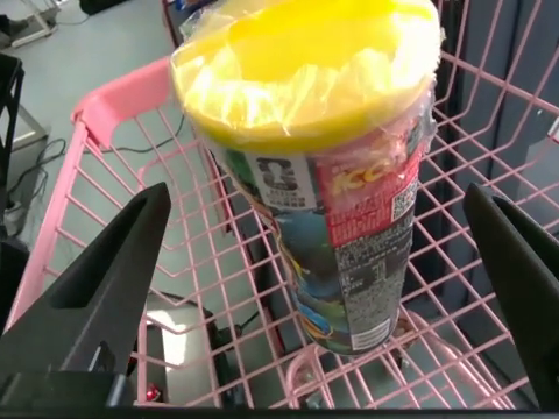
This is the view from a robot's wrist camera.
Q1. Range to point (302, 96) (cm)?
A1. 8.6cm

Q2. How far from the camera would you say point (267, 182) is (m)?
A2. 0.105m

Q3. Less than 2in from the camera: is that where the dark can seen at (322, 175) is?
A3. No

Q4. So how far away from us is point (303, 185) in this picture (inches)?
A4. 4.1in

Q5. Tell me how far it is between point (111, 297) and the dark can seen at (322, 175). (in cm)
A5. 5.7cm

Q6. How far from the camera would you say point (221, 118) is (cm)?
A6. 9.1cm

